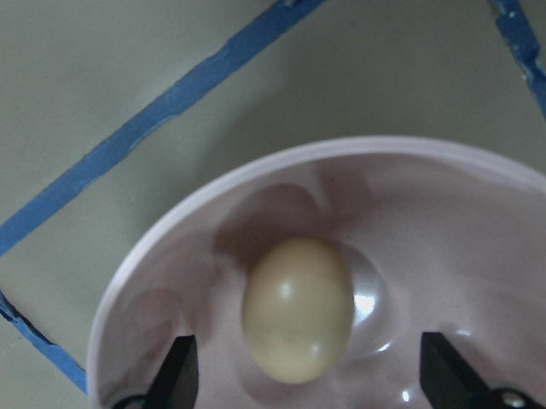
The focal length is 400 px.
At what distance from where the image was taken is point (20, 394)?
19.2cm

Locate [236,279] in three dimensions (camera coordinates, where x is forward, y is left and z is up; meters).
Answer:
(0.168, 0.016, -0.031)

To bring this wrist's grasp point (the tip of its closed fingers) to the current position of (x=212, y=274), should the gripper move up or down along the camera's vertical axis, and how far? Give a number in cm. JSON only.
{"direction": "up", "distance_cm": 2.8}

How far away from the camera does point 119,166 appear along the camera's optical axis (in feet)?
0.522

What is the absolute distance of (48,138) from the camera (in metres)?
0.155

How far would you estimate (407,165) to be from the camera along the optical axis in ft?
0.475

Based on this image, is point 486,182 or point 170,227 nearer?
point 486,182

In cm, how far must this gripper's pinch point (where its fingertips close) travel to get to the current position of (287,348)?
0.8

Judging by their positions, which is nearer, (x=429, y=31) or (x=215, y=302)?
(x=429, y=31)

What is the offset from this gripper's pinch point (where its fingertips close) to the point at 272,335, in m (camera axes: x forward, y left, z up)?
(0.000, 0.014, 0.005)

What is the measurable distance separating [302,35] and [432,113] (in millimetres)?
58

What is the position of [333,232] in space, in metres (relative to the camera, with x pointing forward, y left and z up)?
(0.163, -0.024, -0.011)

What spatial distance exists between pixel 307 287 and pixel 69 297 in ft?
0.351

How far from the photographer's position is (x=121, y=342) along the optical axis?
137mm

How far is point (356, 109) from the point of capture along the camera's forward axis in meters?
0.153

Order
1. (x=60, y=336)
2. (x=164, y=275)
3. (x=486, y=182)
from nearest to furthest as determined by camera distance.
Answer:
1. (x=486, y=182)
2. (x=164, y=275)
3. (x=60, y=336)

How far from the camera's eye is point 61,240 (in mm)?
168

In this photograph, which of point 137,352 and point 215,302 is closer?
point 137,352

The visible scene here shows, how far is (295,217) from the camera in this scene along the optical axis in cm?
16.0

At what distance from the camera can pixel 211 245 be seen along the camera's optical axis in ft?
0.536

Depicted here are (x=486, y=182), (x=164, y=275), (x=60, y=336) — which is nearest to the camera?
(x=486, y=182)

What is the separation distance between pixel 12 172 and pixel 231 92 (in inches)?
3.72

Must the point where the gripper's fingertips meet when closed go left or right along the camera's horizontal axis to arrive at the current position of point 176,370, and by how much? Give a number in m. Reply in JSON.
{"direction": "left", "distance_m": 0.043}

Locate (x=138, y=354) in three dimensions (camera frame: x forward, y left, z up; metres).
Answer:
(0.145, 0.050, -0.054)

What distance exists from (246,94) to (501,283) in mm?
119

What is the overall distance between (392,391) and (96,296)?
13.6 centimetres

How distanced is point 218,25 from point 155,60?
0.027 m
